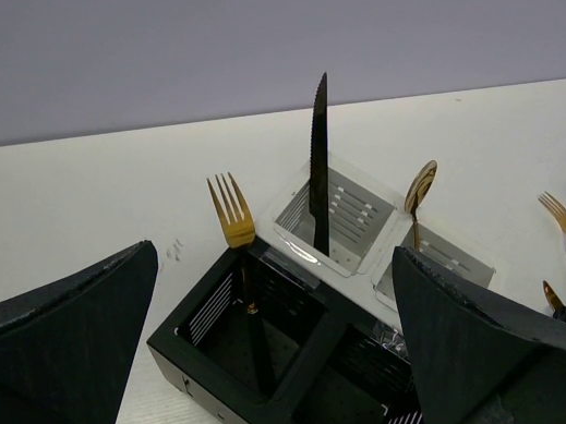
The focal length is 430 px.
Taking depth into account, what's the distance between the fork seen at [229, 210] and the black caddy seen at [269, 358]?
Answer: The distance separating the fork seen at [229, 210] and the black caddy seen at [269, 358] is roughly 0.152 m.
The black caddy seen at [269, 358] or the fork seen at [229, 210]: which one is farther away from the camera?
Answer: Between the fork seen at [229, 210] and the black caddy seen at [269, 358], the one that lies farther from the camera is the black caddy.
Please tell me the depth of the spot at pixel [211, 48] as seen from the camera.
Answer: The camera's distance to the spot at pixel [211, 48] comes out to 0.448 m.
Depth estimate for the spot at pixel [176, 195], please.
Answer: Along the camera's viewing axis, the spot at pixel [176, 195] is 0.479 m out.
